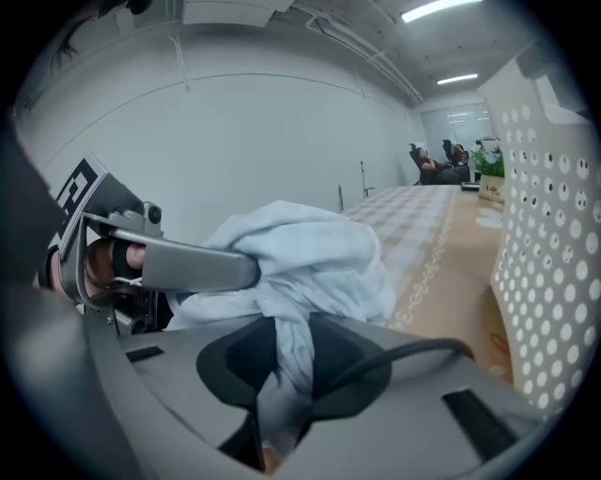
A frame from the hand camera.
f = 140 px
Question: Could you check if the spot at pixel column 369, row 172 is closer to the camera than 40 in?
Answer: No

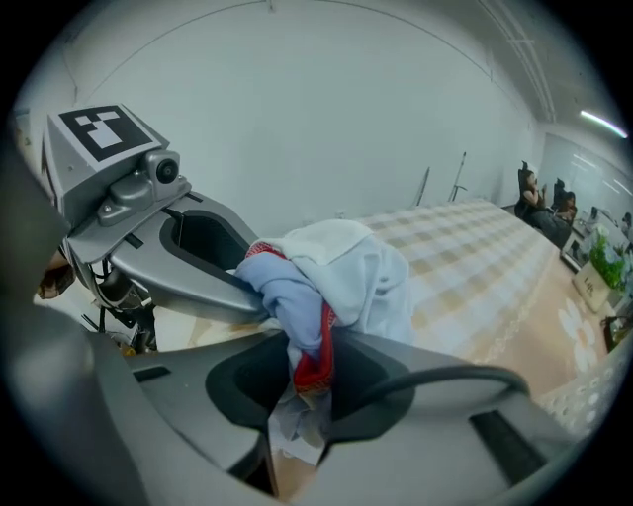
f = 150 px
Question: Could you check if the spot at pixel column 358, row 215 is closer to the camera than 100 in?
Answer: Yes

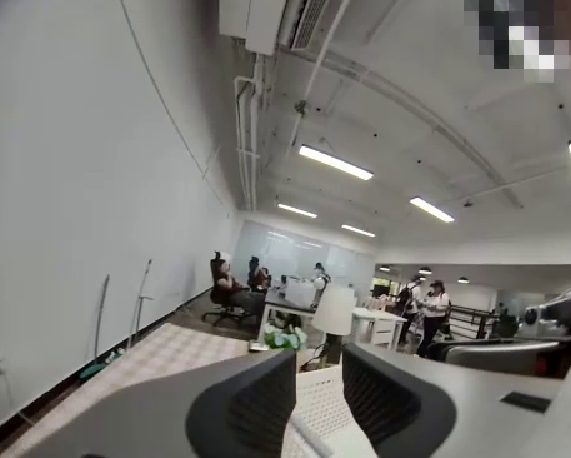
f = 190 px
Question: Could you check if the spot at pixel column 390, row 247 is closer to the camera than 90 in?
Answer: No

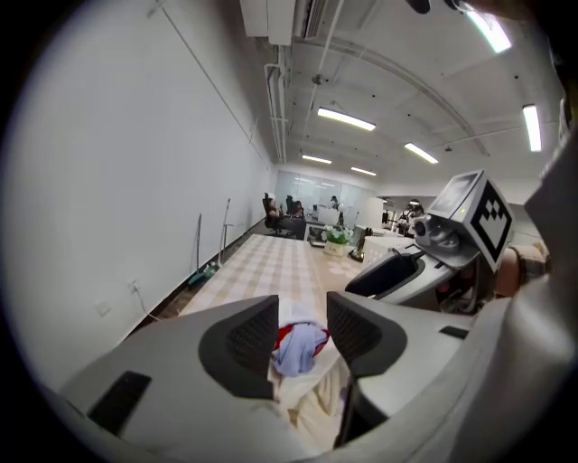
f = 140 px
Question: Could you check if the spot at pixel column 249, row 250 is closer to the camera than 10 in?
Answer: No

